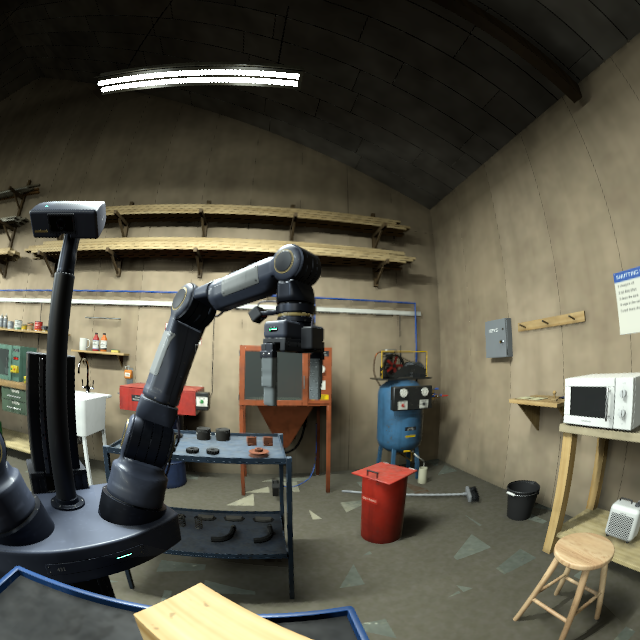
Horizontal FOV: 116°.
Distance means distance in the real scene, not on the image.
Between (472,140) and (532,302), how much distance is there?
1757mm

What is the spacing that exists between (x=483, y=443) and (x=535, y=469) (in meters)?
0.770

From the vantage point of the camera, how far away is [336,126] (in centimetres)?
328.0

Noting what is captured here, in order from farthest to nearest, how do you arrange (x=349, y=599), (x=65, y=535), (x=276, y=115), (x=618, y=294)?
(x=276, y=115), (x=618, y=294), (x=349, y=599), (x=65, y=535)

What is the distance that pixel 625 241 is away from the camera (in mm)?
1360

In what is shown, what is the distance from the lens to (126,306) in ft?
10.305

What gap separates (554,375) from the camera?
79.64 inches

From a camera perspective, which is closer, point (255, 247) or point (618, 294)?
point (618, 294)

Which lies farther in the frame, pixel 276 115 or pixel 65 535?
pixel 276 115

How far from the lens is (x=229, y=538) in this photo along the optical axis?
1.321 m

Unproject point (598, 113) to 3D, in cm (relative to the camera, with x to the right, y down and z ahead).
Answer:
(209.2, -155.1, 132.9)

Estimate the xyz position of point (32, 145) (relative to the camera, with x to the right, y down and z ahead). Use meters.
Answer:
(-4.657, -2.827, 3.011)

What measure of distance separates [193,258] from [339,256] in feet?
5.435

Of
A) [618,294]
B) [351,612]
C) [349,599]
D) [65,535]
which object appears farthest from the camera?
[618,294]

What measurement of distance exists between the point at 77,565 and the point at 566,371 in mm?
2830

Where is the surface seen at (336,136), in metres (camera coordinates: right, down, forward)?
(0.204, -2.269, 3.448)

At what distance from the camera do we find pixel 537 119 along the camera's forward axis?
197.3 centimetres

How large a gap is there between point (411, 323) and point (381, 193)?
1778 millimetres

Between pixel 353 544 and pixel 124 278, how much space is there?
3.510 meters

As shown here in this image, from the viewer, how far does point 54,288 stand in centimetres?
51.7

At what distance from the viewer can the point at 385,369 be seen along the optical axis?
311.6 centimetres

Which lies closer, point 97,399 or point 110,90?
point 110,90

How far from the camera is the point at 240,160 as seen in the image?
11.924ft
